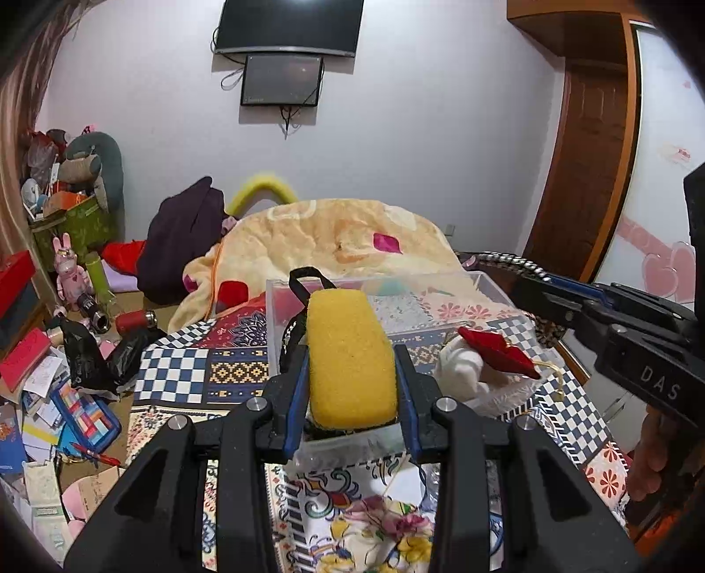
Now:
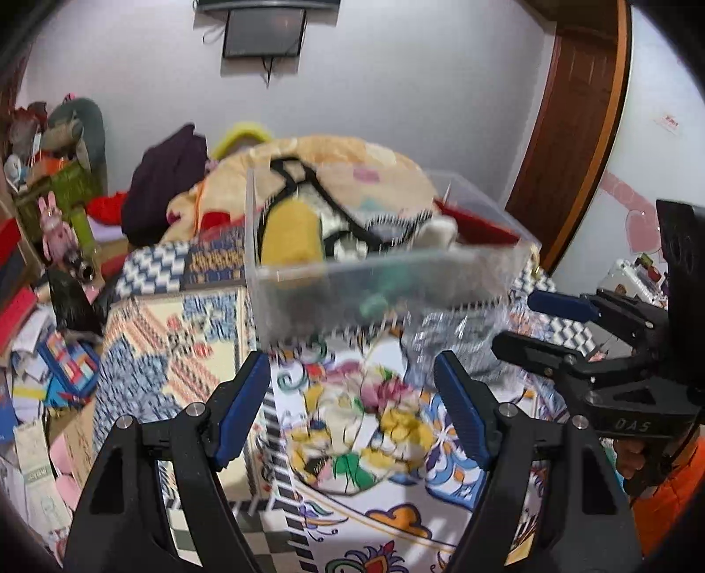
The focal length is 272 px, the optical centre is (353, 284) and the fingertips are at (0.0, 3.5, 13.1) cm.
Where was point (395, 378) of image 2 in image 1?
[413, 511]
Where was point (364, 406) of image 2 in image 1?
[384, 535]
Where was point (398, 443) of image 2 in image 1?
[412, 563]
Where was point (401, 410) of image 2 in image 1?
[417, 537]
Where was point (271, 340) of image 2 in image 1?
[298, 473]
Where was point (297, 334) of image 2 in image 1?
[322, 468]
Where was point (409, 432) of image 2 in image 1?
[421, 553]
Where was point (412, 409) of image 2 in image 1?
[426, 536]
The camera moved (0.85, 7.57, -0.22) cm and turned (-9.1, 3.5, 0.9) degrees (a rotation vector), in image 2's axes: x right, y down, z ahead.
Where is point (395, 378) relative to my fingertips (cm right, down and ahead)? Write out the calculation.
Same point in image 1: (413, 511)
Lens distortion: too large to triangulate
Estimated depth: about 16.6 cm
Right of the camera: about 2.7 cm
Down from the camera: about 6.1 cm
Offset = (right, down, depth) - fingertips = (2.7, 6.1, 16.6) - (0.0, 3.5, 13.1) = (2.7, 2.6, 3.5) cm
Between the fingers? no
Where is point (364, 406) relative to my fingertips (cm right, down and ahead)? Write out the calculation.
Same point in image 1: (384, 535)
Lens distortion: too large to triangulate
Estimated depth: about 15.4 cm
Right of the camera: about 0.7 cm
Down from the camera: about 7.5 cm
Offset = (right, down, depth) - fingertips = (0.7, 7.5, 15.4) - (0.0, 3.5, 13.1) = (0.7, 4.0, 2.3) cm
Between the fingers? no
